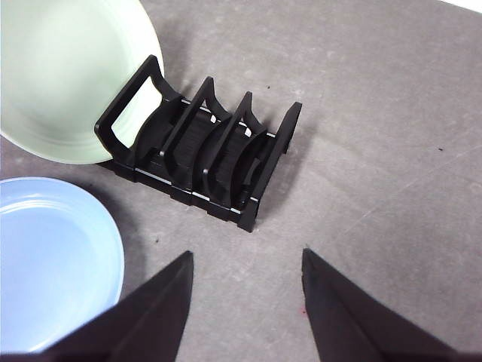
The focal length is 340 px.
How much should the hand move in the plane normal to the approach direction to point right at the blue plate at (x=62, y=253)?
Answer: Left by 7.0 in, down by 4.4 in.
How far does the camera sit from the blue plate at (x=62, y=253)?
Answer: 12.9 in.
